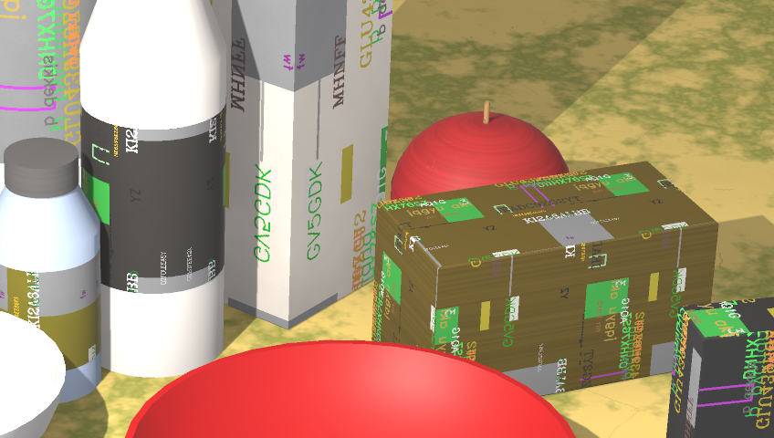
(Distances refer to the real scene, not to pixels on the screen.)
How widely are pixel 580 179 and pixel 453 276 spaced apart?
102 mm

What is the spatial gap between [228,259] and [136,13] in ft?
0.50

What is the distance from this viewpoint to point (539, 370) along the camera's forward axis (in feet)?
3.79

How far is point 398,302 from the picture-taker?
1159 mm

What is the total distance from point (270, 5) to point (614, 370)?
212mm

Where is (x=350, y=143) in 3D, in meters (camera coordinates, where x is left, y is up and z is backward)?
(0.016, 0.033, -1.201)

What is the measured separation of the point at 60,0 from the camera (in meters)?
1.22

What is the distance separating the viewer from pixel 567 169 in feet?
4.05

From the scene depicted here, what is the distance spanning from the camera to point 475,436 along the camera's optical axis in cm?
109.8

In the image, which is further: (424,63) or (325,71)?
(424,63)

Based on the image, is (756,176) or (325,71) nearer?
(325,71)

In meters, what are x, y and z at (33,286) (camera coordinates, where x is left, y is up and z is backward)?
(0.143, -0.027, -1.116)

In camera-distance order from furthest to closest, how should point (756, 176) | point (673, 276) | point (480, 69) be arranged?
point (480, 69), point (756, 176), point (673, 276)

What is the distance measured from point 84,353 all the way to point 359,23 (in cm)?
18.3

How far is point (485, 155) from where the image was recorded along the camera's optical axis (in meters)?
1.21

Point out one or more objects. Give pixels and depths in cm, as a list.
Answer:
- box (546, 275): 113.5 cm

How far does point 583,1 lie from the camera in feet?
5.13

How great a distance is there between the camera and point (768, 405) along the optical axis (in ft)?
3.51
